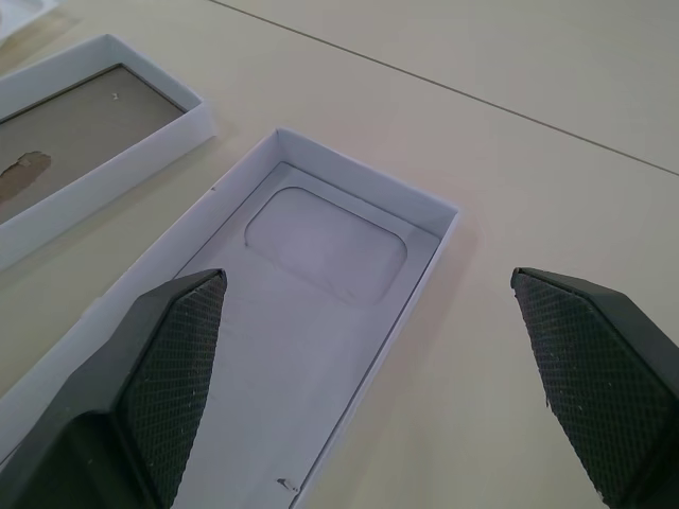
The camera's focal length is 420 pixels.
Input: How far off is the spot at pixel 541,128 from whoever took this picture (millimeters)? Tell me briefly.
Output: Estimated at 239 millimetres.
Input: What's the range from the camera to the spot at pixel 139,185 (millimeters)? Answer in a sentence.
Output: It's about 214 millimetres away.
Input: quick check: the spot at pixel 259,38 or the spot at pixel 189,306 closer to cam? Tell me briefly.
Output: Looks like the spot at pixel 189,306.
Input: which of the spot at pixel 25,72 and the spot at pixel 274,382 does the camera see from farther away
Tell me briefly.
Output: Looks like the spot at pixel 25,72.
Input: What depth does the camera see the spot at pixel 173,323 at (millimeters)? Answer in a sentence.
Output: I'd say 71 millimetres.
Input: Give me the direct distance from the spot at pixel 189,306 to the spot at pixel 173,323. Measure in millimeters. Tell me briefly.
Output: Close to 7 millimetres.
